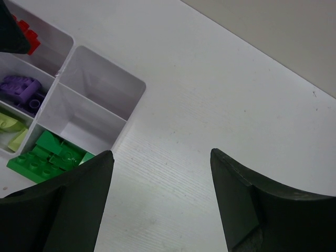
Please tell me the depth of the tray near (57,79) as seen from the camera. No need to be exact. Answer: The depth is 9 in.
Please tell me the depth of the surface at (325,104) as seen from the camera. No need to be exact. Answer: The depth is 20 in.
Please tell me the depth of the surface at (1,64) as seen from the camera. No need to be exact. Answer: The depth is 11 in.
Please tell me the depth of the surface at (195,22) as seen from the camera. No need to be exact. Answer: The depth is 18 in.
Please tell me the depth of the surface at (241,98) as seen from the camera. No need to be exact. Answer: The depth is 17 in.
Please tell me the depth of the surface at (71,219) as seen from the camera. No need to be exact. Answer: The depth is 3 in.
